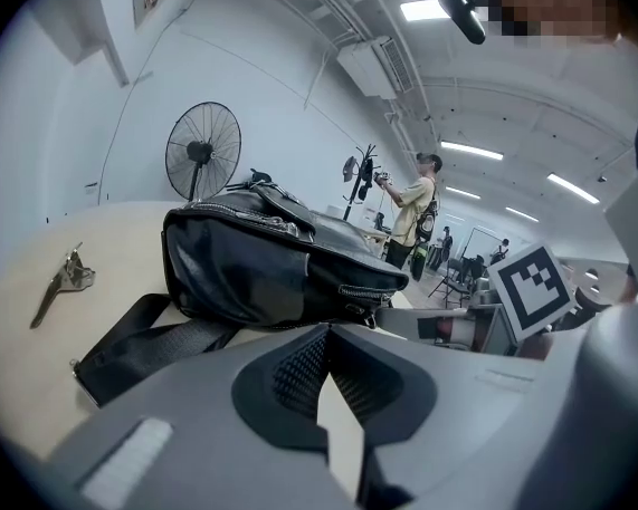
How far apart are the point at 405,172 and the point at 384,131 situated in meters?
1.957

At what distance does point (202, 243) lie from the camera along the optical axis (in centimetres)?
13.8

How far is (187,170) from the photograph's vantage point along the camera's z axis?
3.389 ft

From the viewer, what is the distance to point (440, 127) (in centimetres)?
232.9

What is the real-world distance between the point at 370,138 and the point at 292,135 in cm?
184.2

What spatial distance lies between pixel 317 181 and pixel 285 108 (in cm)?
106.3

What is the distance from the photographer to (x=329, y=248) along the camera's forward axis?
17.5cm

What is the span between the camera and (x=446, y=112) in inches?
73.92

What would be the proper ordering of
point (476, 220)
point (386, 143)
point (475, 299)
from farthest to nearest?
point (476, 220) → point (386, 143) → point (475, 299)

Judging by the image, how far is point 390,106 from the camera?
7.084 ft

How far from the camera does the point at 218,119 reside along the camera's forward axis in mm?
947

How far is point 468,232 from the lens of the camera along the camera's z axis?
3.956 metres

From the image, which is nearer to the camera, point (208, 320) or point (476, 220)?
point (208, 320)

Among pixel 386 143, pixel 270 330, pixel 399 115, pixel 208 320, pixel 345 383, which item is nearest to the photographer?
pixel 345 383

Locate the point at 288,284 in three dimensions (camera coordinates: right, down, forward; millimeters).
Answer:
(-28, 27, 154)

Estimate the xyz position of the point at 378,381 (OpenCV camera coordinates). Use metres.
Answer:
(0.026, 0.057, 0.064)

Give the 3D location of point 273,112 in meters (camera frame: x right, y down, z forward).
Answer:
(-0.521, -1.550, 1.444)

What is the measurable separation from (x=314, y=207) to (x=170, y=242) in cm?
245.4

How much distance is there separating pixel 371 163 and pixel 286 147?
40.49 inches

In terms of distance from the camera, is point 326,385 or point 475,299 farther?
point 326,385

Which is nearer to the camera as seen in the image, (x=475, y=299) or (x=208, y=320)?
(x=475, y=299)

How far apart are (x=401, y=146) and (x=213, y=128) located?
149.60 inches

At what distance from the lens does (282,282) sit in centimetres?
15.3
